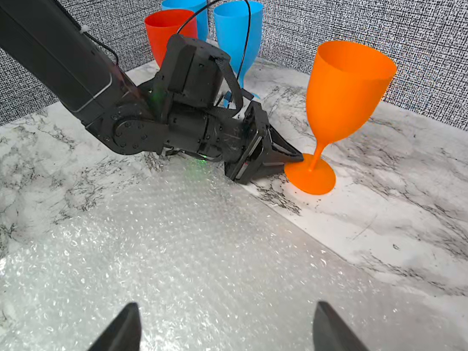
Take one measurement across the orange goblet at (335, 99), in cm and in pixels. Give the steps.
Real span ≈ 19.6 cm
Endpoints: (290, 182), (365, 45)
Apparent span = sqrt((365 - 290)^2 + (182 - 45)^2) = 156 px
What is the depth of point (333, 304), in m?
0.30
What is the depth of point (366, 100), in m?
0.28
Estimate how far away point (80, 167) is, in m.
0.49
